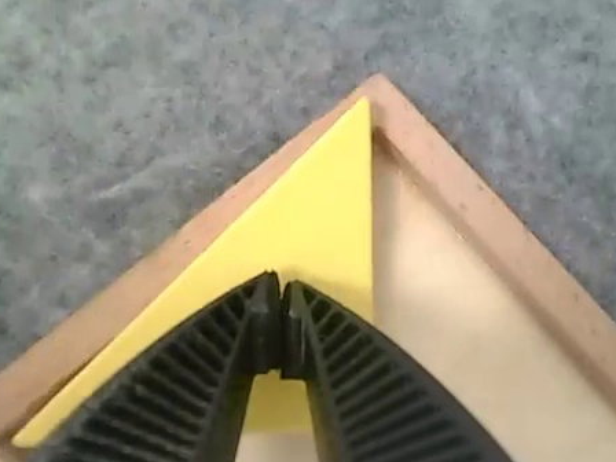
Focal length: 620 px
> I want to know how far the yellow triangle at (315, 216) is from the spot at (404, 338). Roughly is fine.
4 cm
> From where the camera stands, is the square wooden tray at (494, 220) or the spot at (120, 385) closer?
the spot at (120, 385)
> distance camera the spot at (591, 149)
Roughly is fine.
15 cm
> If you stretched a string from the spot at (591, 149) straight to the square wooden tray at (494, 220), how long would it be? Roughly is fine.
4 cm
